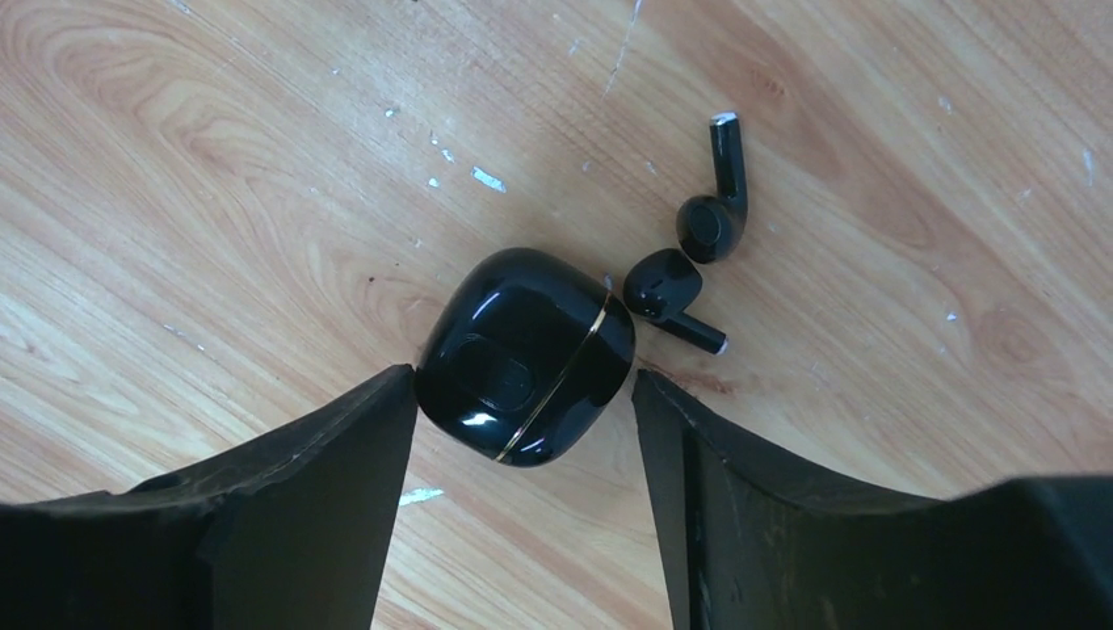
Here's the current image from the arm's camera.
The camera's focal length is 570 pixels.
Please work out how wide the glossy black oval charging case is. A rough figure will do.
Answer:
43 mm
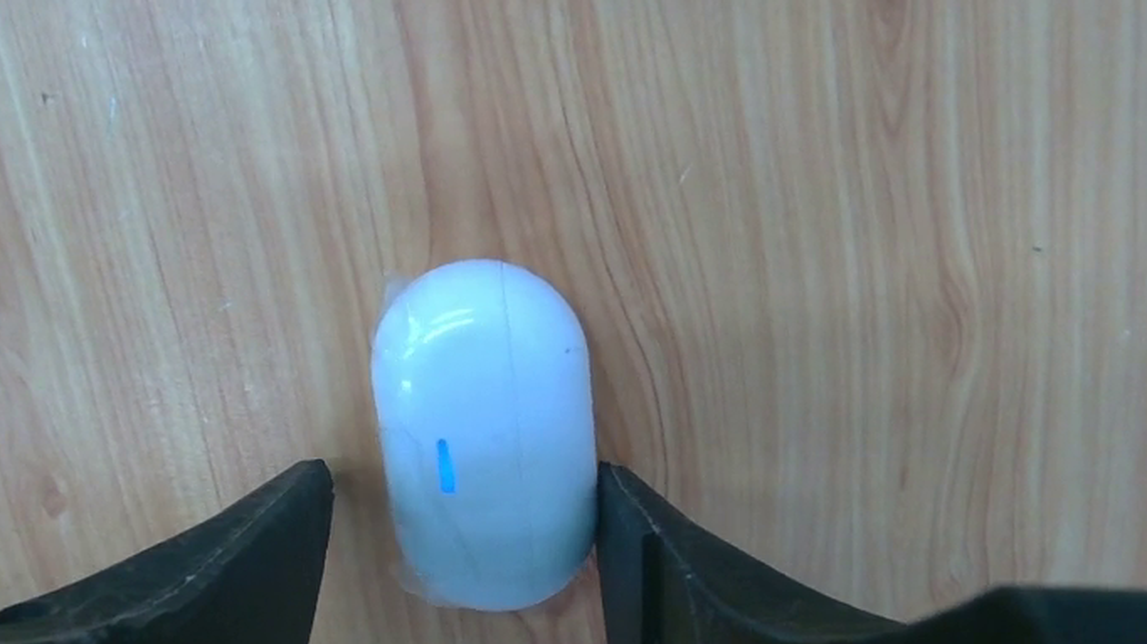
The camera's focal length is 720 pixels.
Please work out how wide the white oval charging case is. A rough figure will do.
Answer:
38 mm
